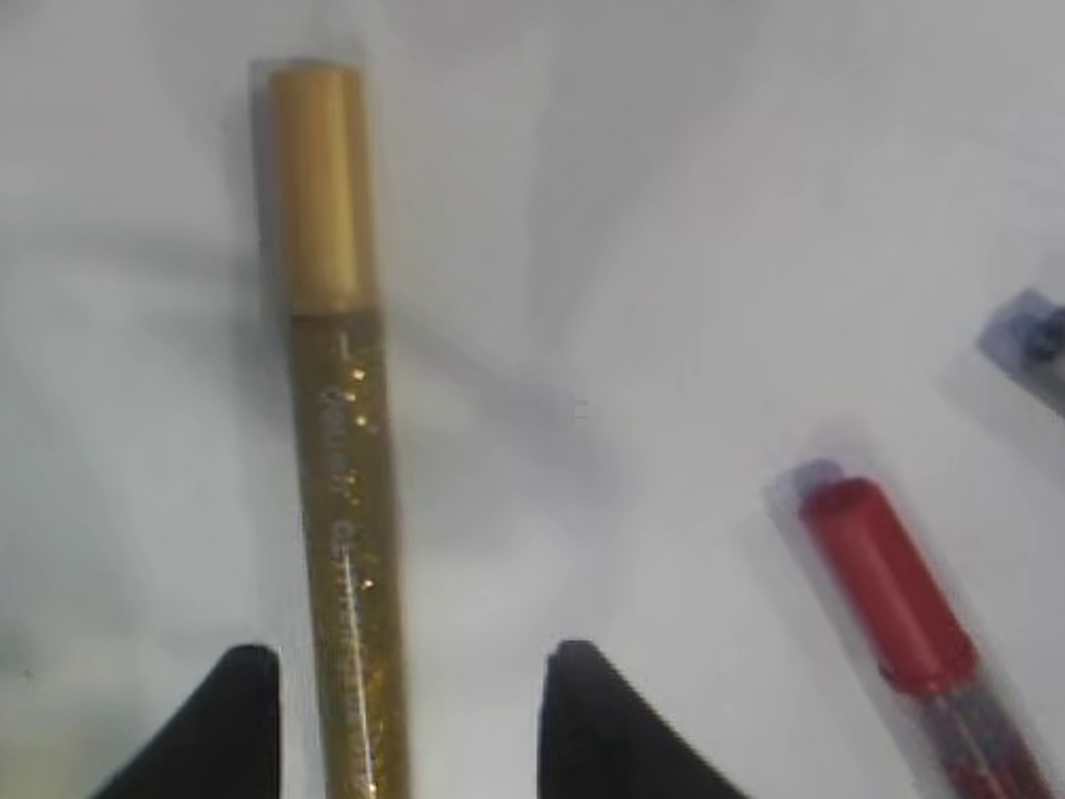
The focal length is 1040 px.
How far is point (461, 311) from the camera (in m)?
0.16
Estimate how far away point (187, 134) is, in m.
0.15
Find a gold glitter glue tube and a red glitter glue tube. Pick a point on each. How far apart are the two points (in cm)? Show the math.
Gold glitter glue tube: pixel (339, 377), depth ≈ 14.9 cm
Red glitter glue tube: pixel (922, 645), depth ≈ 15.7 cm
Gap across the image ≈ 9.6 cm
Depth gap = 15.7 - 14.9 = 0.8 cm
Total distance = √(gap across the image² + depth gap²) = √(9.6² + 0.8²) = 9.6 cm
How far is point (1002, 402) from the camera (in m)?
0.16
